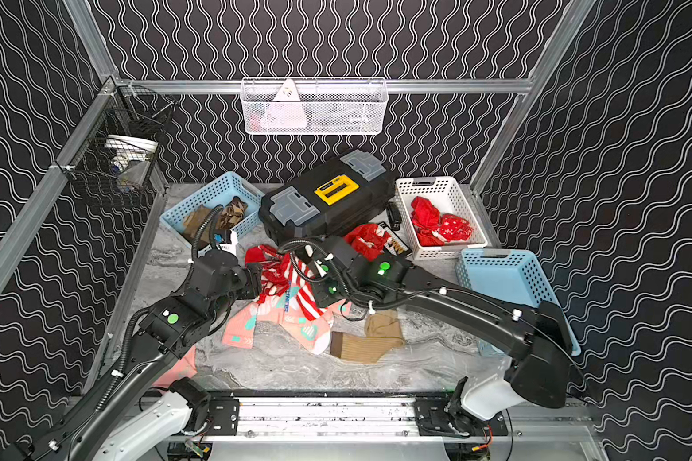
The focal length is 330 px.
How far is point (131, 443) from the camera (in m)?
0.521
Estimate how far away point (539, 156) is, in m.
0.934
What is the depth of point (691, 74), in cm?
55.5
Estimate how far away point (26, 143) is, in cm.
65.3
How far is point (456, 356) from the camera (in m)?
0.849
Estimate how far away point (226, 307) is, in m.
0.585
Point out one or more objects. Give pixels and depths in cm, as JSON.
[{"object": "red snowflake sock", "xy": [455, 228], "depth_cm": 102.5}, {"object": "red penguin sock", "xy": [425, 217], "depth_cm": 103.1}]
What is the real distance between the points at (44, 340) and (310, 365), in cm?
59.5
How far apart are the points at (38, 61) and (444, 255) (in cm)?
112.1
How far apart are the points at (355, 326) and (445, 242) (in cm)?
40.0
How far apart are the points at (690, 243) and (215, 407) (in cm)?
96.2
